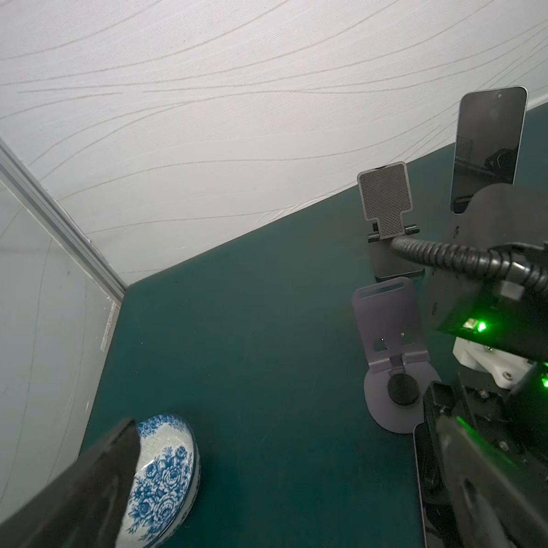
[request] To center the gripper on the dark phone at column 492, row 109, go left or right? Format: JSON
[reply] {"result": "right"}
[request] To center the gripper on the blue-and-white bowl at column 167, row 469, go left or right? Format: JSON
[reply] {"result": "left"}
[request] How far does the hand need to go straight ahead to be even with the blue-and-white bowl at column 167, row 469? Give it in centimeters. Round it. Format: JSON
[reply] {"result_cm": 16}
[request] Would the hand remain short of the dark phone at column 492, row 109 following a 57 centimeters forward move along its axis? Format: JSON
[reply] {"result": false}
